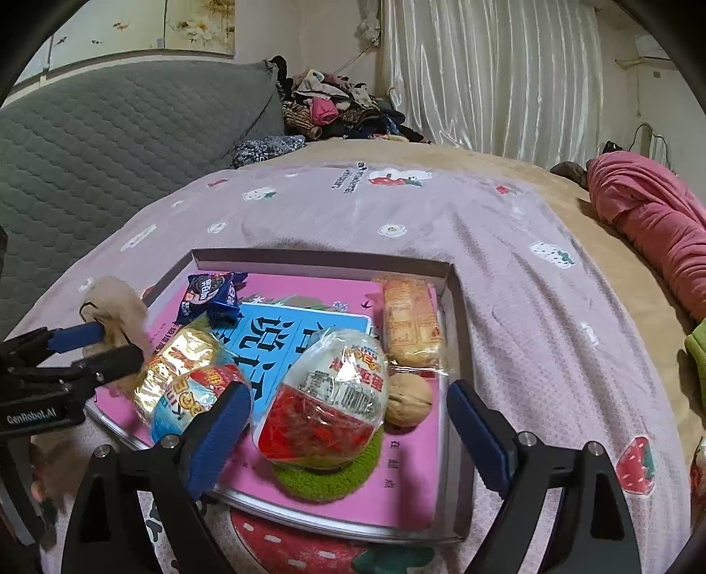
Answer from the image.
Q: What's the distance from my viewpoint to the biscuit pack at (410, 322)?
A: 19.1 centimetres
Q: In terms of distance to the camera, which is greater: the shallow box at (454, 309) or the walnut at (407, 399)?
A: the shallow box
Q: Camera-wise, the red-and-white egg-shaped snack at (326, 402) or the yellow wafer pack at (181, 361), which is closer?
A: the red-and-white egg-shaped snack
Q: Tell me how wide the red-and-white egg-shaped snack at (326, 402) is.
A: 4.9 centimetres
